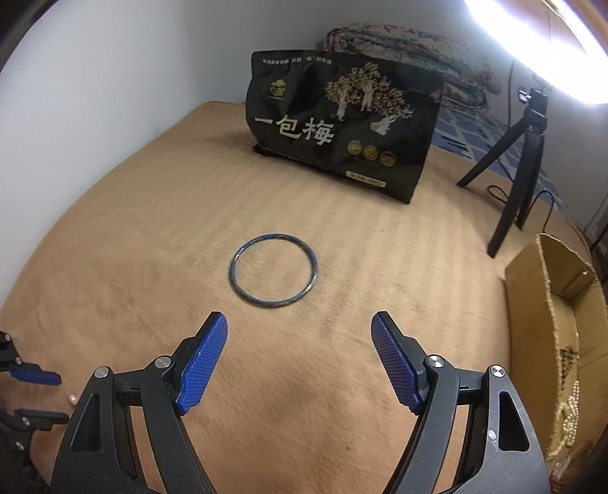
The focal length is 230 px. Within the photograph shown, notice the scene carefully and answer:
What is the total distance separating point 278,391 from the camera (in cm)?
12.8

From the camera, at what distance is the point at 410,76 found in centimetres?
15.7

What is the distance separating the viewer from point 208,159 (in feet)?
0.99

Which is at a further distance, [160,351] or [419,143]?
[419,143]

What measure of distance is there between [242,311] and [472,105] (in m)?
1.08

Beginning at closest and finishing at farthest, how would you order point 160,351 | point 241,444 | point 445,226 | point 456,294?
point 241,444
point 160,351
point 456,294
point 445,226

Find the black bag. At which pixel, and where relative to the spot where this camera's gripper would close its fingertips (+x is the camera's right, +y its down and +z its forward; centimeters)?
(342, 129), offset (4.7, -17.2, 10.1)

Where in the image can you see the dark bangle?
(273,270)

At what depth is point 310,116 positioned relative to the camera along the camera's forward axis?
0.788 ft

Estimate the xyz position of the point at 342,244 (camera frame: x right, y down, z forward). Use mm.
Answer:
(38, -7, 204)

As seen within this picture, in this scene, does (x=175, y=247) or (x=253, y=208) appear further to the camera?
(x=253, y=208)

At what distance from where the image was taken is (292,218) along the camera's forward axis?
0.22 meters

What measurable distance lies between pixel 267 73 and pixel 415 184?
22.4 centimetres

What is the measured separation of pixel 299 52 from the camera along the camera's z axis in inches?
7.66

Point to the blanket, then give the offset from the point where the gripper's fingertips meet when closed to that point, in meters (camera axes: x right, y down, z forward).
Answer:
(380, 243), offset (0.073, -0.045, 0.075)

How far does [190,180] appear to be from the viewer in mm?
271

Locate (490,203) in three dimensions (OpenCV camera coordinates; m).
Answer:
(0.283, -0.073, 0.255)

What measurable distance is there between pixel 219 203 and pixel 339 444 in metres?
0.24

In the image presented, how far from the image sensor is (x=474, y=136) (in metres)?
0.48

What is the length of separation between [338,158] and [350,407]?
0.24m
